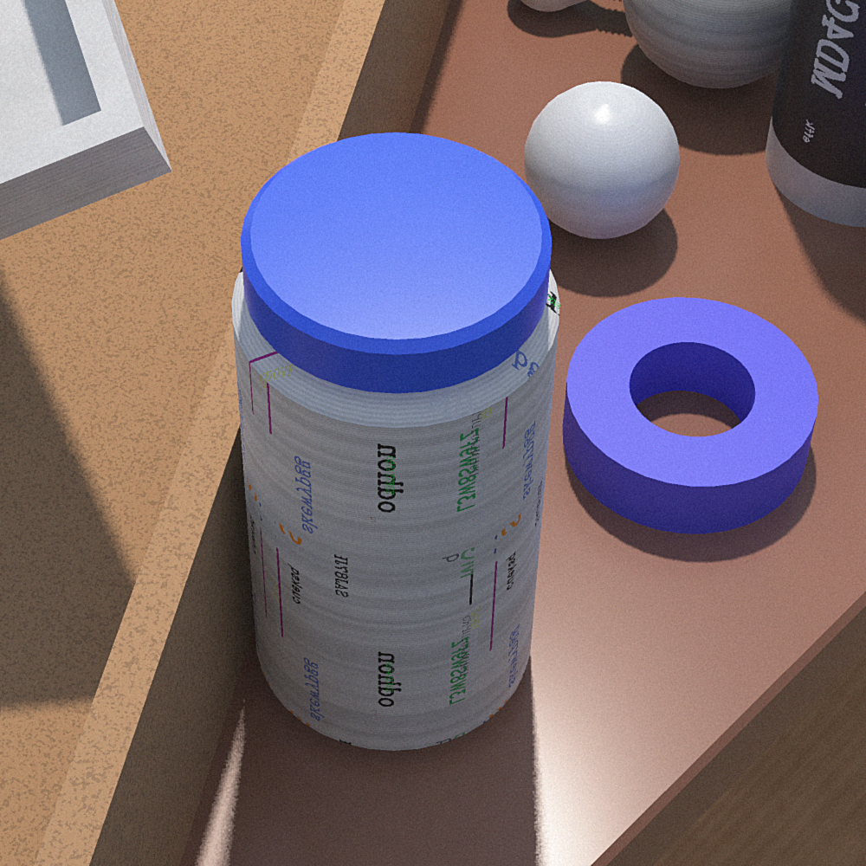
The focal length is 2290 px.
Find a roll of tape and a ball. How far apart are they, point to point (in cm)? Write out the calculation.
Roll of tape: at (675, 464), depth: about 56.4 cm
Ball: at (602, 159), depth: about 60.9 cm
Gap in the image plane: about 8.2 cm
Depth gap = 60.9 - 56.4 = 4.5 cm
Straight-line distance = sqrt(gap in the image plane^2 + depth gap^2) = sqrt(8.2^2 + 4.5^2) = 9.4 cm
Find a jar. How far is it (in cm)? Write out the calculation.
Position in the image: (395, 433)
Edge pixels: (242, 452), (549, 430)
Span in pixels = sqrt((549 - 242)^2 + (452 - 430)^2) = 308 px
Actual span: about 6.4 cm
Distance from the camera = focal length * actual span / span in pixels = 2290 * 6.4 / 308 = 47.6 cm
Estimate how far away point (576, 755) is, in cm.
53.2
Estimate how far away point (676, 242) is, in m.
0.640
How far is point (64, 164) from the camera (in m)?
0.486
